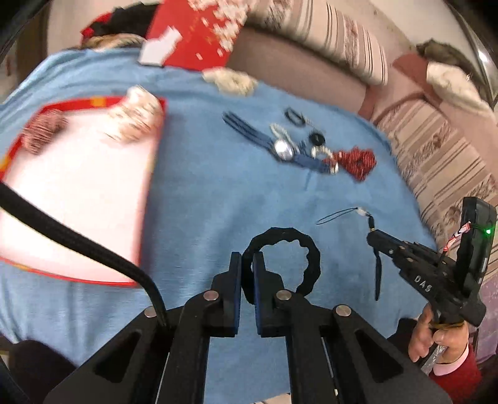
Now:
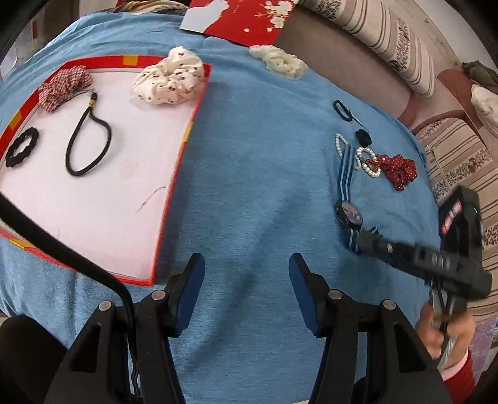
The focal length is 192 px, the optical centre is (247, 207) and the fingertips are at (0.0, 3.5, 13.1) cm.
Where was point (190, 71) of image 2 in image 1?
[148, 109]
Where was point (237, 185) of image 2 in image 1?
[196, 201]
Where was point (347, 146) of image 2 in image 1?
[300, 150]
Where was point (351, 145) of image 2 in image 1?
[304, 149]
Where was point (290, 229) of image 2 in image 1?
[247, 232]
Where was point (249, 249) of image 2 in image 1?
[211, 252]
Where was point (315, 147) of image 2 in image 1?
[268, 156]
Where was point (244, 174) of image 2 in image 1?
[202, 191]
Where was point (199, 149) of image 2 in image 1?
[162, 176]
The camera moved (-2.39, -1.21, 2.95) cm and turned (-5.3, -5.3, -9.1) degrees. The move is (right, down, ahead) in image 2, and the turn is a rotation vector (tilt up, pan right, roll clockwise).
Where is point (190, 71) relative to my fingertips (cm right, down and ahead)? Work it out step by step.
Match in image 1: (148, 109)
Lens distortion: too large to triangulate
Depth ≈ 16.1 cm
Right of the camera ≈ -6.3 cm
Down from the camera ≈ -14.7 cm
From the fingertips = (right, down, depth) - fingertips = (-6.3, -14.7, 16.1) - (0.0, 3.5, 13.1) = (-6.3, -18.2, 3.0) cm
Between the fingers? no
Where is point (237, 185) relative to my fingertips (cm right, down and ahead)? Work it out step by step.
Match in image 1: (196, 201)
Lens distortion: small
With the camera's turn undone = (196, 201) rotated by (5.3, 5.3, 9.1) degrees = (217, 177)
Disparity in x = 217 - 237 = -20 px
Pixels from centre = 217 - 247 = -30 px
Depth = (focal length * move right - pixels from centre * move ahead) / disparity = (192 * (-2.39) - (-30) * 2.95) / (-20) = (-458.88 - (-88.5)) / (-20) = -370.38 / (-20) = 18.5 cm
Right of the camera ≈ -1.1 cm
Down from the camera ≈ -2.2 cm
From the fingertips = (right, down, depth) - fingertips = (-1.1, -2.2, 18.5) - (0.0, 3.5, 13.1) = (-1.1, -5.7, 5.4) cm
Between the fingers? no
